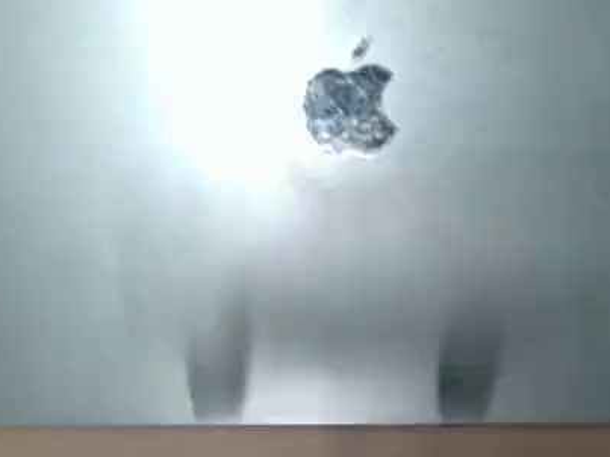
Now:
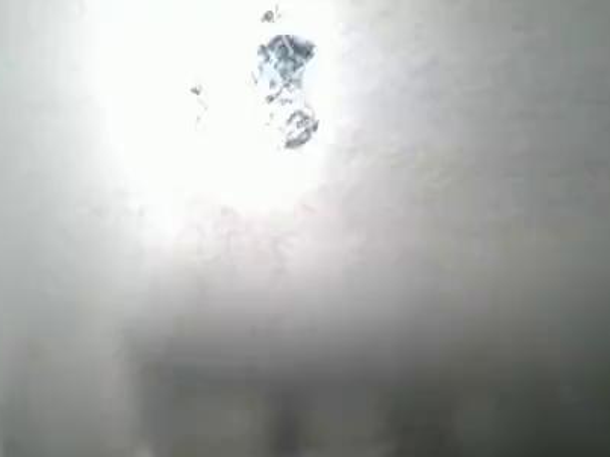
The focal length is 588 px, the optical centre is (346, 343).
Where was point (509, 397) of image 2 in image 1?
[522, 285]
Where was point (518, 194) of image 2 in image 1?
[536, 132]
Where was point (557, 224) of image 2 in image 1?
[564, 156]
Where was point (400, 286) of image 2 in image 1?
[446, 199]
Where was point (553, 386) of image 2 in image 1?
[555, 278]
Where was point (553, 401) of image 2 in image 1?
[554, 289]
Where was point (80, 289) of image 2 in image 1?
[210, 195]
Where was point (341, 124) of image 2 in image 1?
[408, 76]
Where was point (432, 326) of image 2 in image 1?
[468, 229]
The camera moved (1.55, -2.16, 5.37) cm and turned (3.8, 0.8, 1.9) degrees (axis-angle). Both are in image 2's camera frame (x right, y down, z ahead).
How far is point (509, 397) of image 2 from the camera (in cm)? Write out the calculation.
Same point in image 1: (522, 285)
Lens distortion: small
Corrected for the turn = (522, 285) rotated by (-3.8, -0.8, -1.9) degrees = (511, 319)
Disparity in y = 319 - 397 = -78 px
Pixels from centre = 319 - 343 = -24 px
Depth = (focal length × move down - pixels from centre × move ahead) / disparity = (588 × (-2.16) - (-24) × 5.37) / (-78) = (-1270.08 - (-128.88)) / (-78) = -1141.2 / (-78) = 14.6 cm
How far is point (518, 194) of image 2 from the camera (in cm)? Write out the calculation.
Same point in image 1: (536, 132)
Lens distortion: small
Corrected for the turn = (536, 132) rotated by (-3.8, -0.8, -1.9) degrees = (517, 170)
Disparity in y = 170 - 194 = -24 px
Pixels from centre = 170 - 343 = -173 px
Depth = (focal length × move down - pixels from centre × move ahead) / disparity = (588 × (-2.16) - (-173) × 5.37) / (-24) = (-1270.08 - (-929.01)) / (-24) = -341.07 / (-24) = 14.2 cm
